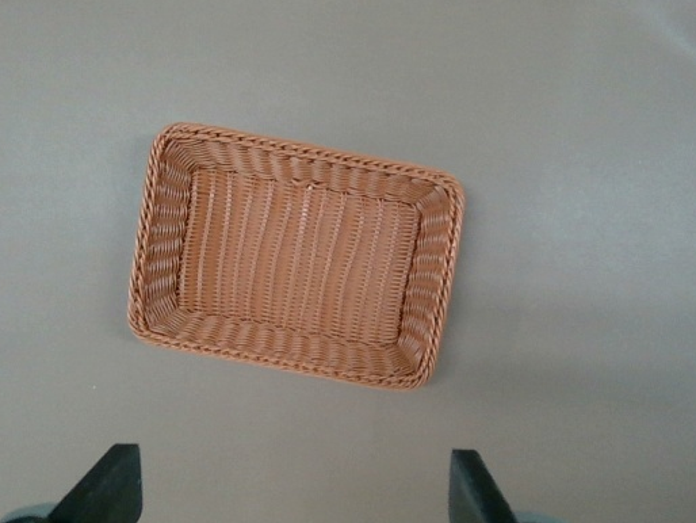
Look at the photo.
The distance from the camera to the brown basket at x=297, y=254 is 62.7 centimeters.
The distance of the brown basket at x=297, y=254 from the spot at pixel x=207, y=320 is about 13.2 centimeters.
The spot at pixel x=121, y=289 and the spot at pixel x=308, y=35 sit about 37.4 centimeters from each other.
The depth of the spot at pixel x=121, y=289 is 62.3 centimeters.
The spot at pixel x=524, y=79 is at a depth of 63.2 centimeters.
